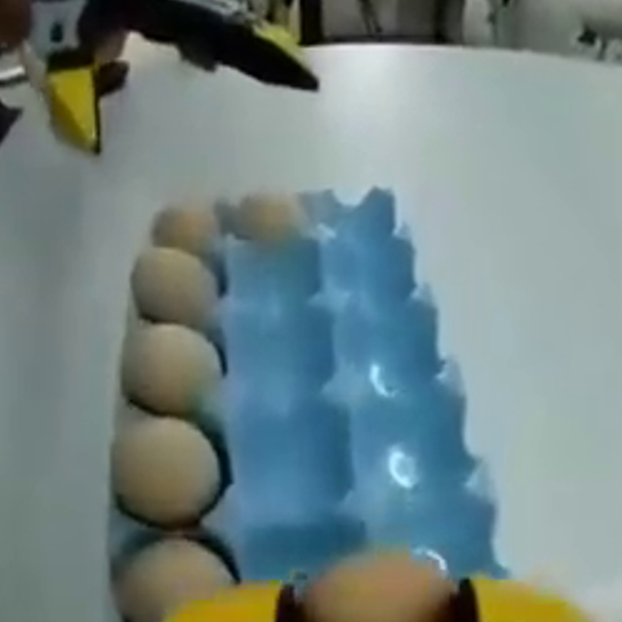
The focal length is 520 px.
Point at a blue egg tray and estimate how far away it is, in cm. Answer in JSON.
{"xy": [333, 418], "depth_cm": 20.4}
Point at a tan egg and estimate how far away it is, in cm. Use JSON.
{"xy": [166, 468], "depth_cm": 16.9}
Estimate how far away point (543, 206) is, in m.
0.359
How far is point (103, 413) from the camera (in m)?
0.231
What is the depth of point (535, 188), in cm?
37.3
